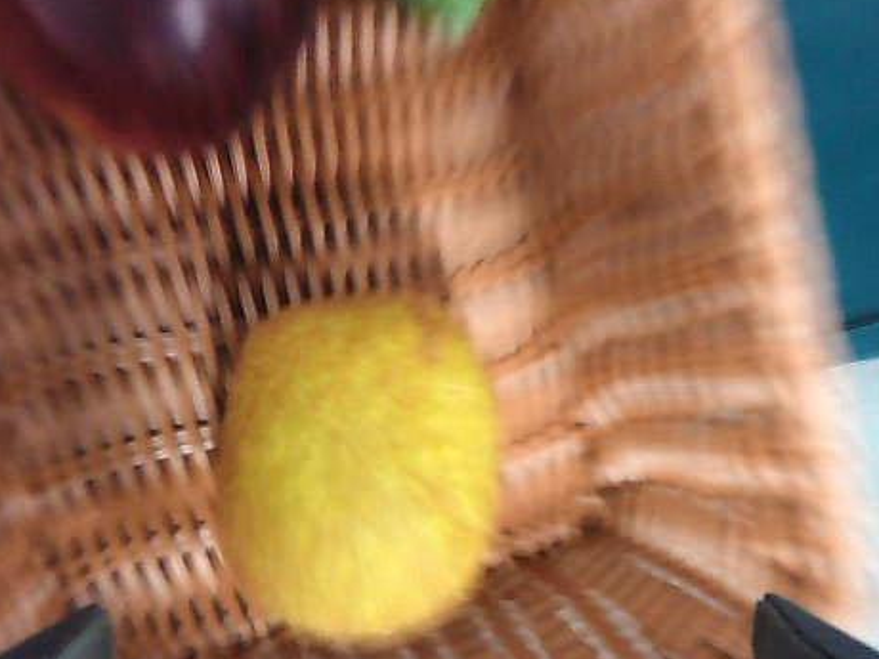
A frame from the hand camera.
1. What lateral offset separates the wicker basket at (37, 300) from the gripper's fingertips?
Around 8.4cm left.
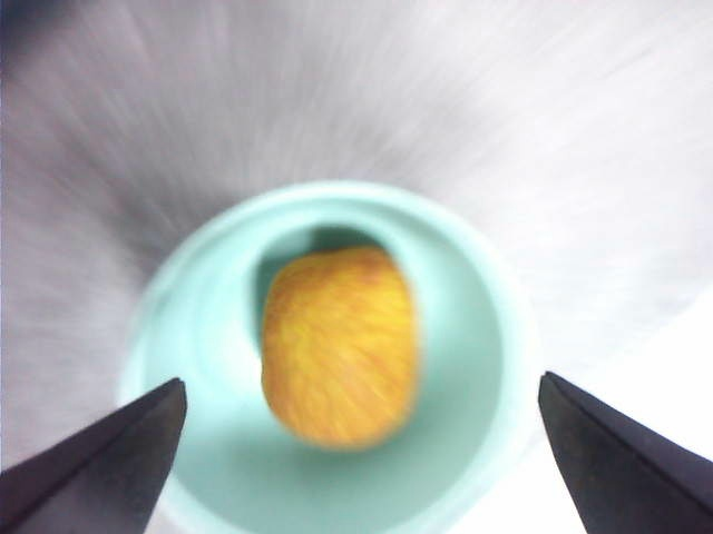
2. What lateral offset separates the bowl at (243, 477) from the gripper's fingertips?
Around 4.5cm left.
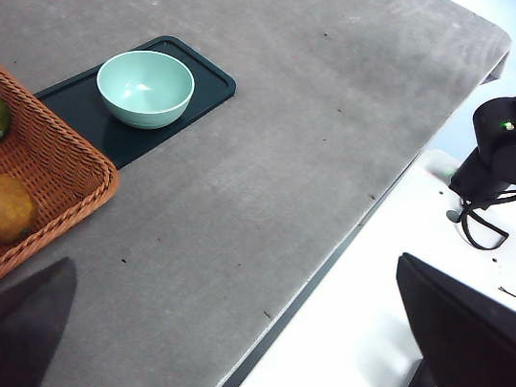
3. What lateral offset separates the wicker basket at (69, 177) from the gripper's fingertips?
Around 18.8cm left.
